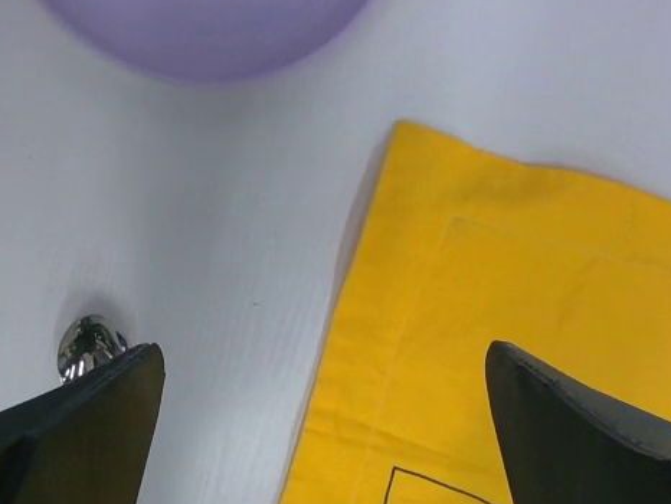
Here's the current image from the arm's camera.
In a right-to-left scan of the image, is the cloth at pixel (638, 293) met after or before the midpoint?

before

If the image centre were the origin and the x-axis pointed left, would the purple plate at pixel (187, 10)'s x value be negative or positive?

positive

